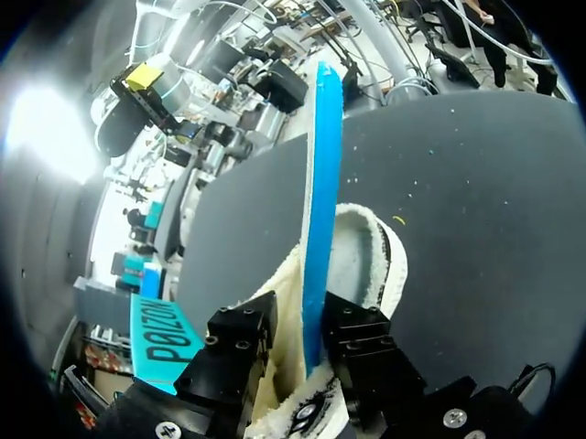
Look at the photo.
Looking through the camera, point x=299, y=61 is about 254.2 cm away.
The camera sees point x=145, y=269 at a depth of 102.5 cm.
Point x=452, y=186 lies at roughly 12.0 cm from the camera.
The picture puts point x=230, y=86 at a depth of 169.9 cm.
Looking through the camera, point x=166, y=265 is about 103.6 cm away.
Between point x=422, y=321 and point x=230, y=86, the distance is 246.1 cm.
